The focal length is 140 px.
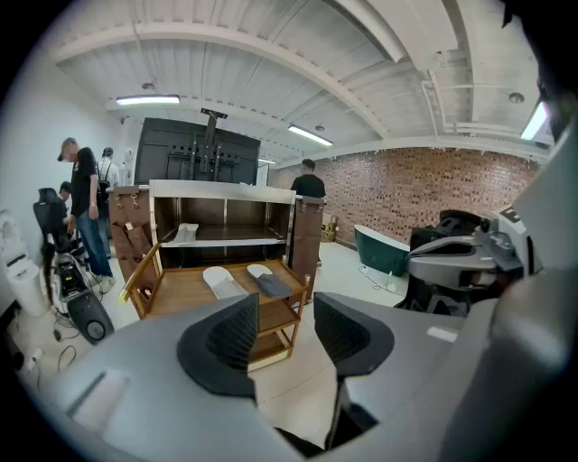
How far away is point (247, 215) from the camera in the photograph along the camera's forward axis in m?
1.123

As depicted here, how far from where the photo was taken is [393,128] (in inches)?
87.73

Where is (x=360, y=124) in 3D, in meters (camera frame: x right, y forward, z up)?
(1.662, 2.487, 2.493)

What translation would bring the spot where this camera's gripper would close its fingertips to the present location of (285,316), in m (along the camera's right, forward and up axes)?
(-0.027, 0.541, -0.401)

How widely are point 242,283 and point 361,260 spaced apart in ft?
8.887

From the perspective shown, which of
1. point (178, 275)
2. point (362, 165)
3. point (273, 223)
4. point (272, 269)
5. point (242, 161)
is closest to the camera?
point (178, 275)

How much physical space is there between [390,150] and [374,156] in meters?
0.446

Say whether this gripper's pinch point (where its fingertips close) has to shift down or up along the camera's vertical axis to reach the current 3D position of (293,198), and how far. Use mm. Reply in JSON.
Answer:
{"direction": "up", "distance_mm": 240}

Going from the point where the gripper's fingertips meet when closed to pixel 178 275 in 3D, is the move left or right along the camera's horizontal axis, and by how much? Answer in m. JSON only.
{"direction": "left", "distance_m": 0.531}

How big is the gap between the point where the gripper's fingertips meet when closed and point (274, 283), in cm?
47.1

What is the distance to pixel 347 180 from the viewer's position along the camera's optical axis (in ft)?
12.056

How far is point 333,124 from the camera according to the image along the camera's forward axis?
110.05 inches

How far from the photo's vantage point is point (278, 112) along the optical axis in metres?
2.518

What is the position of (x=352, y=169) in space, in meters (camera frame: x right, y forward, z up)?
(1.800, 3.495, 1.756)

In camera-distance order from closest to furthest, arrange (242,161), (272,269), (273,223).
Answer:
(272,269) → (273,223) → (242,161)

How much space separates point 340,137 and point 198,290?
4506mm

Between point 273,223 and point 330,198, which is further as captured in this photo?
point 330,198

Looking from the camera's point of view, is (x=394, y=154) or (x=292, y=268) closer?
(x=292, y=268)

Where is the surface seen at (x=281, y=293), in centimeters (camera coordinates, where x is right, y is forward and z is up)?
(-3.2, 50.5, -24.8)

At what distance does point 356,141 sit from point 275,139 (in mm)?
2524

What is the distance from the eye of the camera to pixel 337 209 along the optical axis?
402.8cm

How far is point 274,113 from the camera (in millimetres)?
2567

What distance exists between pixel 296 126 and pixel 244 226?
2.526 meters

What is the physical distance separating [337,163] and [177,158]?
13.604 ft

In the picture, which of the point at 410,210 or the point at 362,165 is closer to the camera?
the point at 410,210

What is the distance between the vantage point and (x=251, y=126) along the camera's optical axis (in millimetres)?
3156

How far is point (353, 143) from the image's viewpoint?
132.75 inches
